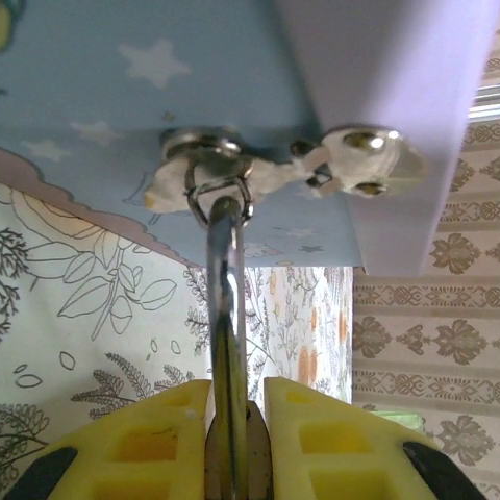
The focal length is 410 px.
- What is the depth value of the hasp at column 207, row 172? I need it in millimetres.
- 58 mm
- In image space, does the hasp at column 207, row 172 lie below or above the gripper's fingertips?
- Above
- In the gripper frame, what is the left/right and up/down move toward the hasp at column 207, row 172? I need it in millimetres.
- Left: 5 mm, up: 56 mm
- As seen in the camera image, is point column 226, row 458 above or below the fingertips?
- Below
